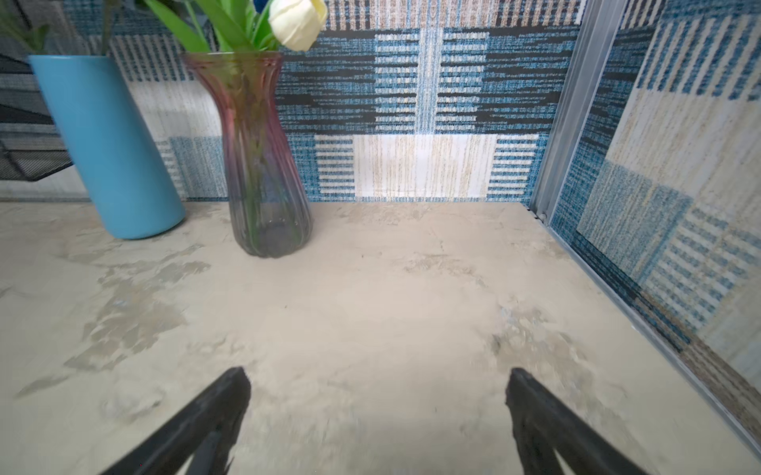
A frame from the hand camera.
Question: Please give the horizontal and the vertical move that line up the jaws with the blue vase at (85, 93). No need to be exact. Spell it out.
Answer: left thirty-three centimetres / up nine centimetres

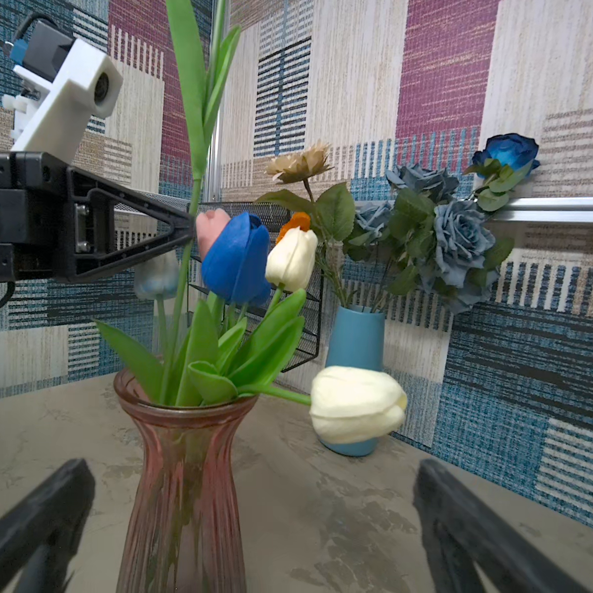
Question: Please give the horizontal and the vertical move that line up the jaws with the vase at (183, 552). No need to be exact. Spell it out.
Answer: left four centimetres / down fourteen centimetres

